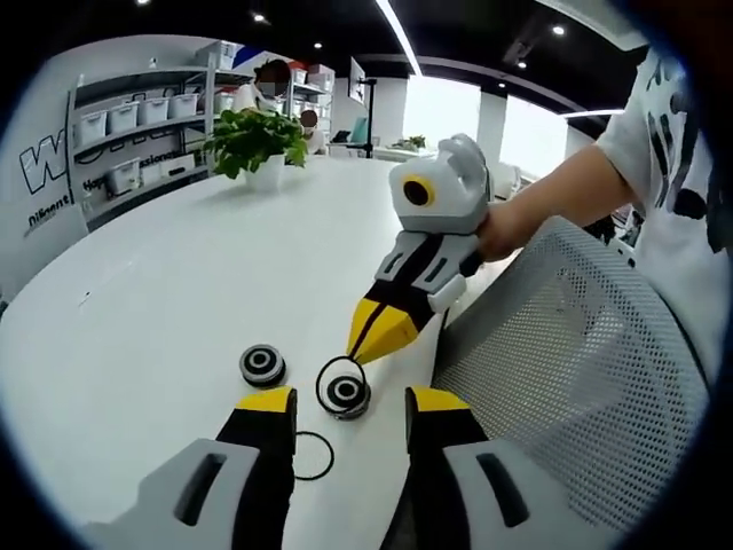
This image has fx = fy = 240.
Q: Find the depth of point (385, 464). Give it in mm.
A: That's 148 mm.
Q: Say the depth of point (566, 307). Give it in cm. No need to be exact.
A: Approximately 14 cm.
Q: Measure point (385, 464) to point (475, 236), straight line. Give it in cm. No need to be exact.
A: It comes to 19 cm.
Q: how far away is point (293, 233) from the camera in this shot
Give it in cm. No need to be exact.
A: Estimated at 47 cm.
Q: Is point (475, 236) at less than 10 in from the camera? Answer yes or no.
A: Yes
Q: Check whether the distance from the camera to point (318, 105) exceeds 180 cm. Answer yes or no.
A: Yes
